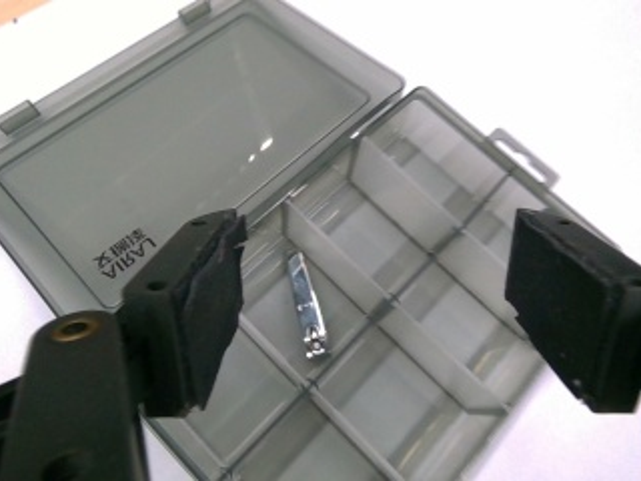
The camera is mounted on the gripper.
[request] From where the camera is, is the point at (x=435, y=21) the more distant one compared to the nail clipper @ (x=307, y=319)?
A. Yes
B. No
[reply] A.
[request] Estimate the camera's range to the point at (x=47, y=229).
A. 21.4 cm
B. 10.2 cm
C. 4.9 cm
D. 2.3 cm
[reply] A.
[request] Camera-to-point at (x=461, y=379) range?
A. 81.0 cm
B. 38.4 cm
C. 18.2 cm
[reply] C.
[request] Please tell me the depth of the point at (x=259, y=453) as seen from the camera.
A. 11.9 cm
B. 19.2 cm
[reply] B.
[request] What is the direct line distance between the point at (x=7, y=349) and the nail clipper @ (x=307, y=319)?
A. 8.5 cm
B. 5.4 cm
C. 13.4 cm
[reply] C.
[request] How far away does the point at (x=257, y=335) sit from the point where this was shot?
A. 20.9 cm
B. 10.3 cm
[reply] A.
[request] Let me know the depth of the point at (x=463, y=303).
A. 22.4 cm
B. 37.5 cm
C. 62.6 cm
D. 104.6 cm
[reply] A.
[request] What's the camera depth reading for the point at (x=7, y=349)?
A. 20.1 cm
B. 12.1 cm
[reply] A.
